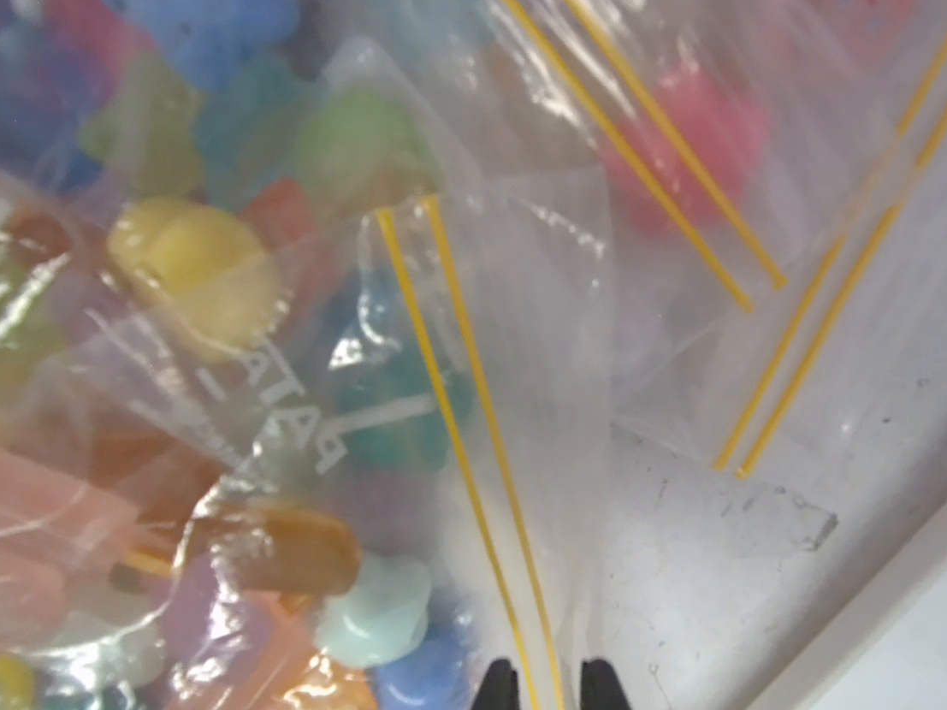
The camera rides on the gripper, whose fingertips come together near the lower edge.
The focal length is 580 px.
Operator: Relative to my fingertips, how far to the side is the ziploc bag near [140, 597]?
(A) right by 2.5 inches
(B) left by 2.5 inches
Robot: (B) left by 2.5 inches
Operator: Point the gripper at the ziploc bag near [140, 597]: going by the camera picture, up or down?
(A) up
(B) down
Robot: (A) up
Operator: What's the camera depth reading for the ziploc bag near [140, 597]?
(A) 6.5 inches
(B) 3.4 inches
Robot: (B) 3.4 inches
